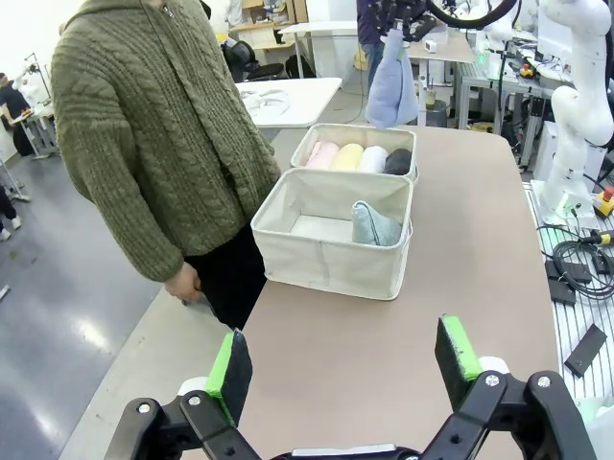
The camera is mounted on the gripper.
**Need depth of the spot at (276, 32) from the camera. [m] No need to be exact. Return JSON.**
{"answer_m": 3.44}

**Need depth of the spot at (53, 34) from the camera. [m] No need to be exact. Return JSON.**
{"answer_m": 3.51}

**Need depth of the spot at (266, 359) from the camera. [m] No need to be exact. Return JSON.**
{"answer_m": 0.58}

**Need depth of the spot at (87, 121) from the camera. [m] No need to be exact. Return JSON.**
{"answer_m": 0.45}

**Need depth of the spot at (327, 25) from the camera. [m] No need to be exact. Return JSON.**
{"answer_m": 3.15}

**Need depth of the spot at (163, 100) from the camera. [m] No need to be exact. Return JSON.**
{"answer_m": 0.54}

